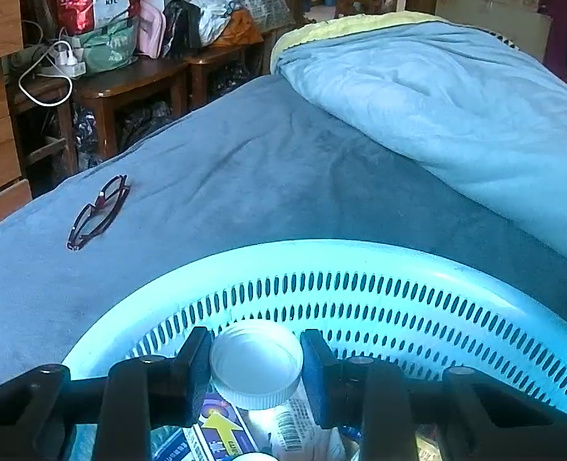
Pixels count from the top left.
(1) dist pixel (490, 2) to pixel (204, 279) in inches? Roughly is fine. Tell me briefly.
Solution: ~64 inches
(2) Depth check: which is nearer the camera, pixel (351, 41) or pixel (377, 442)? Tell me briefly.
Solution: Pixel (377, 442) is closer.
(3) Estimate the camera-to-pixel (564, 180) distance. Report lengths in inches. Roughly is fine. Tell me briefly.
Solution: I'd say 22 inches.
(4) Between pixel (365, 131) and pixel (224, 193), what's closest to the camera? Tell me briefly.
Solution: That would be pixel (224, 193).
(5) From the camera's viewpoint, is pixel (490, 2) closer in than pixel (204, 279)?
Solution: no
